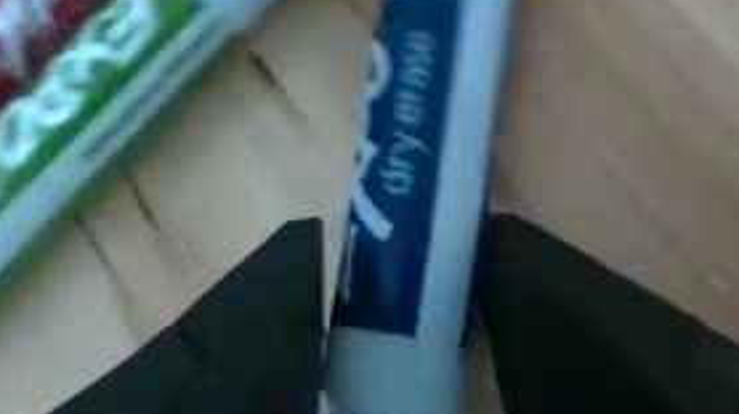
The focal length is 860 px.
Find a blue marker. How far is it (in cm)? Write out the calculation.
Pixel: (416, 80)
Edges: (360, 141), (489, 159)
Apparent size = sqrt((489 - 360)**2 + (159 - 141)**2) = 130 px
True size ~ 1.3 cm
Distance = focal length * true size / apparent size = 860 * 1.3 / 130 = 8.6 cm
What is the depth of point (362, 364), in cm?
8.5
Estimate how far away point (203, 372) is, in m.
0.066
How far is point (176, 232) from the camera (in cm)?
10.4
